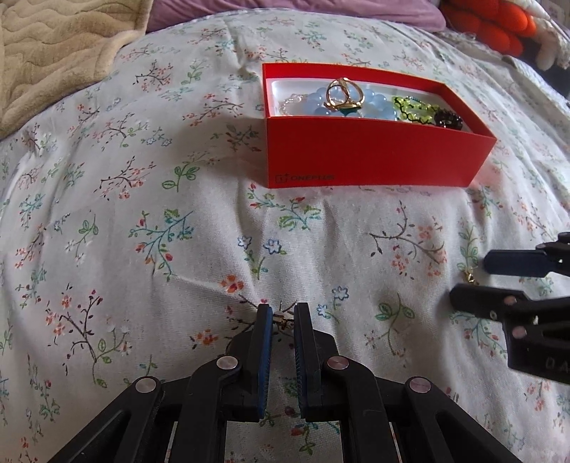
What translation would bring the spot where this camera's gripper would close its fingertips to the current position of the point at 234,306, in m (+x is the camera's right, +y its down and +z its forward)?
(-0.026, 0.000, 0.000)

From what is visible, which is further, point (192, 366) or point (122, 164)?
point (122, 164)

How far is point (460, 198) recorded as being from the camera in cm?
18.0

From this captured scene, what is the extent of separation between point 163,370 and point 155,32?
0.542m

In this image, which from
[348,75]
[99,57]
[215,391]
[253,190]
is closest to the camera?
[215,391]

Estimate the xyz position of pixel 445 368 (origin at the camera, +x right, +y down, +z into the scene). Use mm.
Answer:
(89, 72, 112)

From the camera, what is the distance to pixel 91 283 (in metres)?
0.135

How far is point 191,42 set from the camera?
11.36 inches

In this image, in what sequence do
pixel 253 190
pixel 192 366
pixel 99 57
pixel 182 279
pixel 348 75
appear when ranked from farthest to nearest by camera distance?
pixel 99 57 > pixel 348 75 > pixel 253 190 > pixel 182 279 > pixel 192 366

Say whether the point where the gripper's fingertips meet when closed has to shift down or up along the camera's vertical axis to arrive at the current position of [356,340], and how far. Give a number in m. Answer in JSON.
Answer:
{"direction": "down", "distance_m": 0.019}

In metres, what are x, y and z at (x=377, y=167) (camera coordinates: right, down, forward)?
(0.065, -0.051, 0.171)

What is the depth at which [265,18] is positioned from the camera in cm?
32.7

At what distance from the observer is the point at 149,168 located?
0.184m

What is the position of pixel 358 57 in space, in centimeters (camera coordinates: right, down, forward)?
(10.7, -26.7, 30.5)

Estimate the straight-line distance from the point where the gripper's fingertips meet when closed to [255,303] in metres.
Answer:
0.016

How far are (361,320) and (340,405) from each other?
0.073m

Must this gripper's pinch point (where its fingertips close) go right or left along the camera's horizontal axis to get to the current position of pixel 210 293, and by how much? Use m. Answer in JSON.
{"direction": "left", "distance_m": 0.040}

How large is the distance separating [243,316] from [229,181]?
0.094 metres

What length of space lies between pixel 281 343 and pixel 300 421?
4.1 cm

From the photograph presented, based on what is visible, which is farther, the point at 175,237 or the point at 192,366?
the point at 175,237

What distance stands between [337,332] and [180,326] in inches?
3.26

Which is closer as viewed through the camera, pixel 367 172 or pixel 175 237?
pixel 175 237

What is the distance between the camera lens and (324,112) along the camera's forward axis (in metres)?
0.164

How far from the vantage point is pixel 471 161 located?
6.54 inches

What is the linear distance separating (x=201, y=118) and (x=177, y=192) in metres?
0.095

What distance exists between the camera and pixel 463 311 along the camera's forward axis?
12.8 centimetres

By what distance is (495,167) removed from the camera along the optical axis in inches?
7.80
